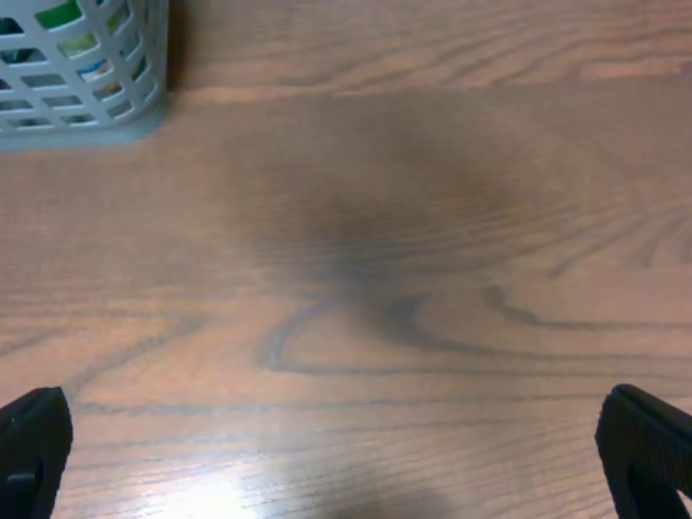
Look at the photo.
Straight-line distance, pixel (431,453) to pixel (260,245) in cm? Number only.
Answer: 19.2
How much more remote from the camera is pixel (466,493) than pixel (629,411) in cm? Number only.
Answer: 22.4
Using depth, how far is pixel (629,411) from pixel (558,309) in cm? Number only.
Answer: 28.8
